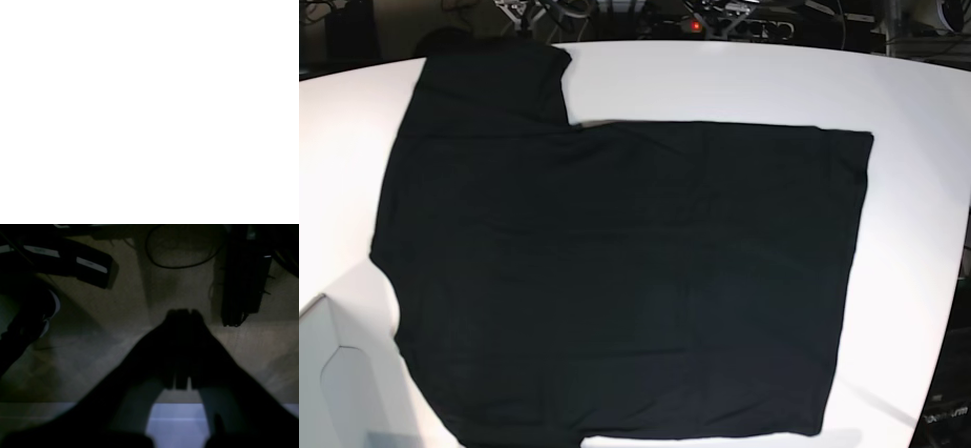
depth reading for the carpeted floor near (266, 352) (centimetres):
87.3
nearer the camera, point (113, 290) or point (267, 355):
point (113, 290)
viewer distance to point (132, 259) (centimetres):
65.5
point (289, 347) distance from viewpoint (centimetres):
82.7
point (55, 278) camera depth (centimetres):
75.7
distant one of point (105, 322), point (62, 385):
point (62, 385)
